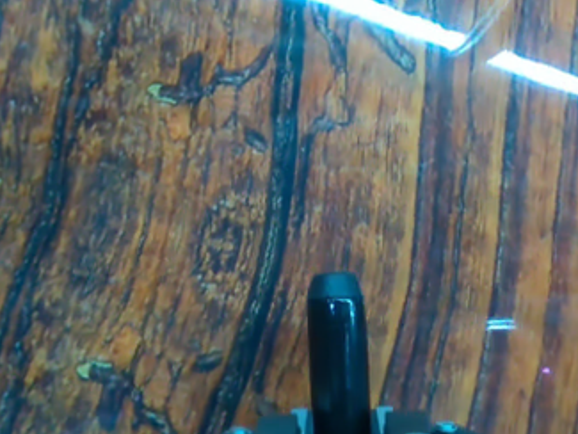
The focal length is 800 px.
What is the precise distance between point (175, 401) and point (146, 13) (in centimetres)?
14.7

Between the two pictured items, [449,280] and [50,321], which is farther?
[449,280]

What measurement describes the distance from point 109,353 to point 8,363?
0.033 meters

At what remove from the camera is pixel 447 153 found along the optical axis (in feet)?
1.066

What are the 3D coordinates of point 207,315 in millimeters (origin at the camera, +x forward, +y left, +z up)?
(301, 30, -36)

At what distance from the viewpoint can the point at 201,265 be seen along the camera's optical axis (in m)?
0.304

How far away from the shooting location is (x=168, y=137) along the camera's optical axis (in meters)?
0.309

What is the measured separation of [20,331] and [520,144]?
0.677 feet

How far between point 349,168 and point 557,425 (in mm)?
132

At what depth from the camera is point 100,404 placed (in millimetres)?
291

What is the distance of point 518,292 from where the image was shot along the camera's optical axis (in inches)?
12.61

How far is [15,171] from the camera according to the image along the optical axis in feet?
0.982

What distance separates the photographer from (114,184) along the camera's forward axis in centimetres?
30.4

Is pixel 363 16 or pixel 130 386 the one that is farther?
pixel 363 16

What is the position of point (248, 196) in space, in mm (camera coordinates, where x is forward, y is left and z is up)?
(310, 16, 8)

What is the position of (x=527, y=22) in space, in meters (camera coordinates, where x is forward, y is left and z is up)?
(0.339, -0.103, 0.084)

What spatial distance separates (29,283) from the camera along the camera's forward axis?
294 mm

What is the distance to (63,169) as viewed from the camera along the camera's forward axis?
0.990 ft

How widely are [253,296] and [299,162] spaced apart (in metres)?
0.055

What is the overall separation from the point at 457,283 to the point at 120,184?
0.136 metres

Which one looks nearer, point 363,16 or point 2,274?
point 2,274
